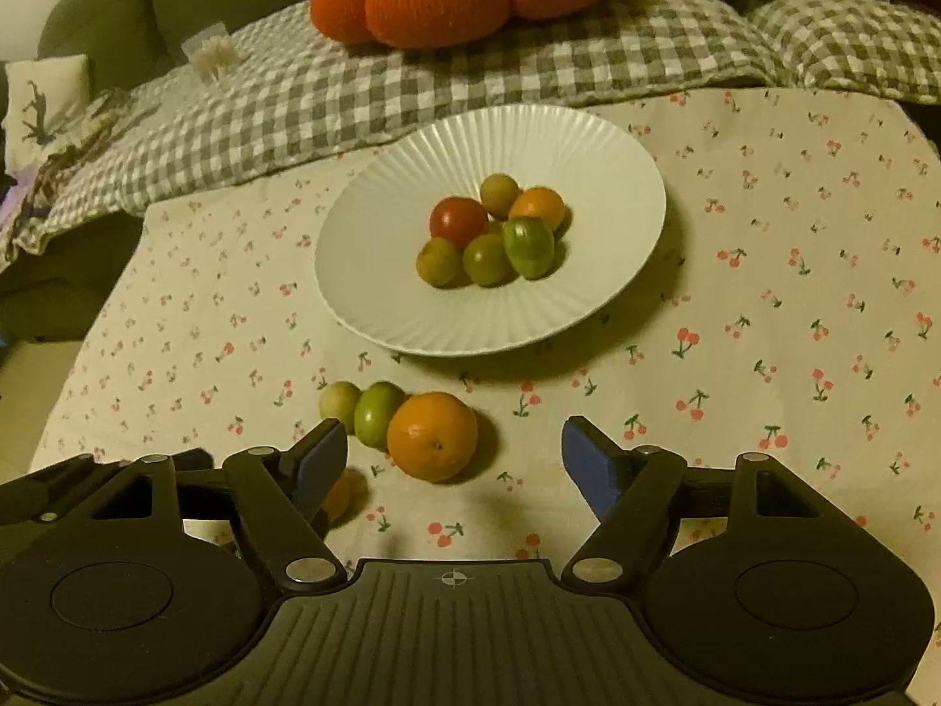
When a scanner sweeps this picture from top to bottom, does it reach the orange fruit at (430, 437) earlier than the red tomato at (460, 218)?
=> no
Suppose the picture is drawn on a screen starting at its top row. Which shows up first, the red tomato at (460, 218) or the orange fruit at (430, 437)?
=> the red tomato
